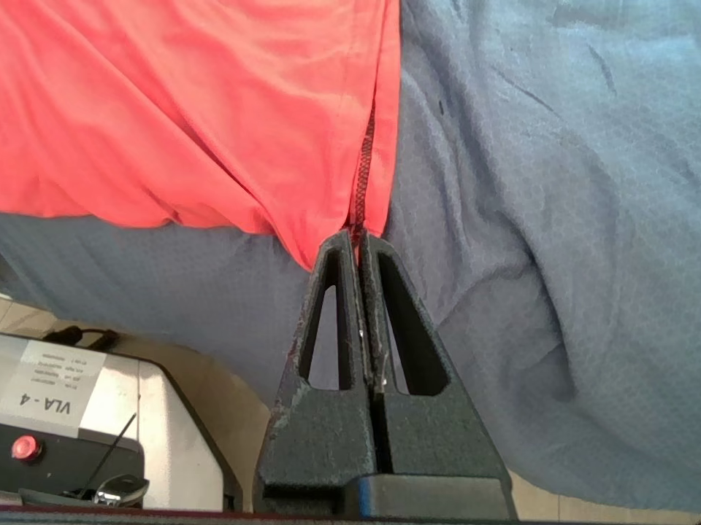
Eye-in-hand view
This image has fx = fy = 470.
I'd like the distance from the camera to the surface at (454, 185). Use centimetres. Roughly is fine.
about 29 centimetres

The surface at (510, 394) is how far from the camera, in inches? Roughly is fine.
about 14 inches

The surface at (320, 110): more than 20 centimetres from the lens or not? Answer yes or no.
yes

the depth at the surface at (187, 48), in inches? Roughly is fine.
about 12 inches

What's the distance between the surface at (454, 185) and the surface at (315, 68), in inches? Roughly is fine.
about 4 inches

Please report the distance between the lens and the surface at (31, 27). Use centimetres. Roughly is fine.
about 30 centimetres

